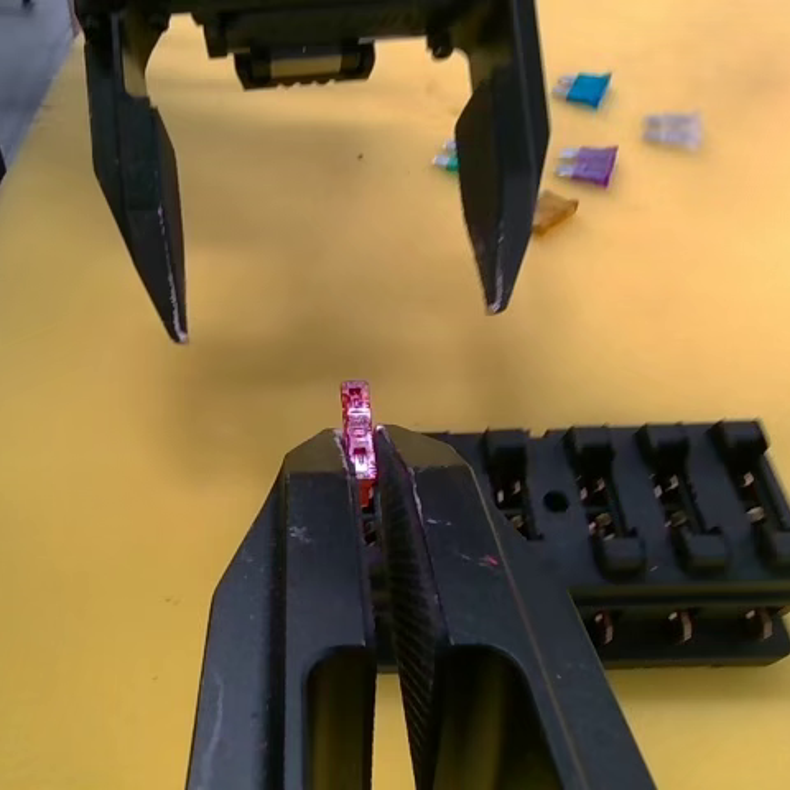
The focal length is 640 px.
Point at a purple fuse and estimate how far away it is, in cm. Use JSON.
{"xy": [590, 165], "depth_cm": 22.1}
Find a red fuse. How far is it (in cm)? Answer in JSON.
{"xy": [359, 440], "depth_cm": 10.1}
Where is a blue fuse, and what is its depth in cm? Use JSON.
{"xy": [583, 89], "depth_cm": 24.8}
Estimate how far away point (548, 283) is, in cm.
19.4
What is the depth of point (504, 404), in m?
0.17
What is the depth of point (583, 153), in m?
0.23
